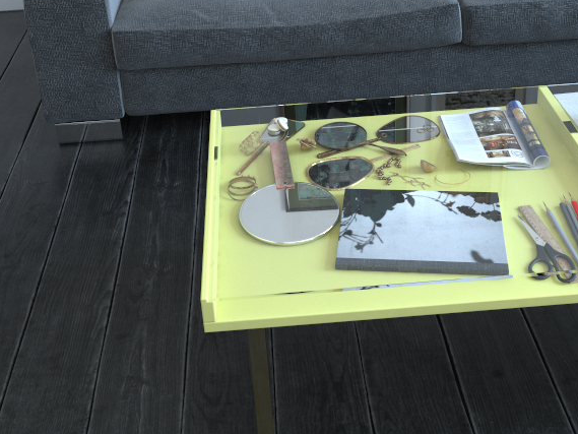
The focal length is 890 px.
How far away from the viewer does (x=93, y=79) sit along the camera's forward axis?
2446mm

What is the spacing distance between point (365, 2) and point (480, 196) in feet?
31.3

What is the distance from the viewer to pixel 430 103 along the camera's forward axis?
42.5 ft

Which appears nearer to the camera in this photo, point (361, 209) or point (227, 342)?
point (227, 342)

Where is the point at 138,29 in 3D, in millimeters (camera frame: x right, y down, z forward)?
(-404, -497, 2353)

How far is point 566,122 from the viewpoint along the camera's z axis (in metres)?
11.8

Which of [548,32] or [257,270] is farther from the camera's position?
[257,270]

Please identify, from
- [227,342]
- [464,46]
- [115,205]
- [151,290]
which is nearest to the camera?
[227,342]

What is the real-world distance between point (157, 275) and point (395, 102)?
11.3m

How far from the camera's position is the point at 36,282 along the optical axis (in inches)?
81.5

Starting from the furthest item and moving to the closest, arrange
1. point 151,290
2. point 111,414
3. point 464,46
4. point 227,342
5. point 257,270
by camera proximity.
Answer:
1. point 257,270
2. point 464,46
3. point 151,290
4. point 227,342
5. point 111,414

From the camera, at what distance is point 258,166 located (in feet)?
40.0

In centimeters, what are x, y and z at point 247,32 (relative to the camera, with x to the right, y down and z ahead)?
(-11, -50, 237)

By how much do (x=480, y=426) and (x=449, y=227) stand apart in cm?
1005

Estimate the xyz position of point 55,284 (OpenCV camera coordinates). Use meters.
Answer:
(-0.53, 0.15, 2.06)

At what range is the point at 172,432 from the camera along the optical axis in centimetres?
170

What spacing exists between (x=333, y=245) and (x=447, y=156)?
1.97 m

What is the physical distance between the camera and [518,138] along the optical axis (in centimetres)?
1187

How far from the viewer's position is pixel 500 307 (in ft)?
4.61

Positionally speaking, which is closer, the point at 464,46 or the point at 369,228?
the point at 464,46

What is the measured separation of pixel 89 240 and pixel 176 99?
52 centimetres

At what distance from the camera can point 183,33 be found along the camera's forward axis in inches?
92.9

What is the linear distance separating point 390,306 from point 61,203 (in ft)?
3.94
